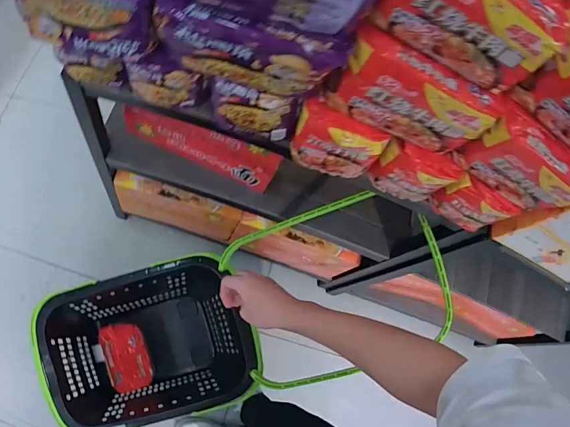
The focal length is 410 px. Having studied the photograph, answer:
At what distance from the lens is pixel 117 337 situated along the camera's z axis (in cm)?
108.7

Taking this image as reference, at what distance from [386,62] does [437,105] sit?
84 mm

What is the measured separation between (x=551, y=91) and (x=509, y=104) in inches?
2.47

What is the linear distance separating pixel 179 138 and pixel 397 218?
582mm

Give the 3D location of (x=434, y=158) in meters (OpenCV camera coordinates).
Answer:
(0.212, -0.080, 0.550)

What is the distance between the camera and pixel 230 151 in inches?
33.85

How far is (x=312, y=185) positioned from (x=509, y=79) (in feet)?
2.13

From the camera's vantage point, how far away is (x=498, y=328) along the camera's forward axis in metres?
1.54

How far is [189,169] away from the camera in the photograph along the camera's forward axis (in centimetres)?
94.3

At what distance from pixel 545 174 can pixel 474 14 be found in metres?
0.25

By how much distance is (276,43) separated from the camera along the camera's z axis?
396 mm

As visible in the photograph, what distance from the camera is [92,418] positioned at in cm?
86.7

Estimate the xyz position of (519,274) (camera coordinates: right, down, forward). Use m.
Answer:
(0.683, 0.143, 1.035)

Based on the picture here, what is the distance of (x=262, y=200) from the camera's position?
3.164 feet

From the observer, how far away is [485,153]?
52.1 cm

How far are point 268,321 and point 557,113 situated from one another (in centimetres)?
47.7

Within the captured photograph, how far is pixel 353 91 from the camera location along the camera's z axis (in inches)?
19.03

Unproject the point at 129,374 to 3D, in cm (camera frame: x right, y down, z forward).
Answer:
(-44.4, 47.1, 107.4)
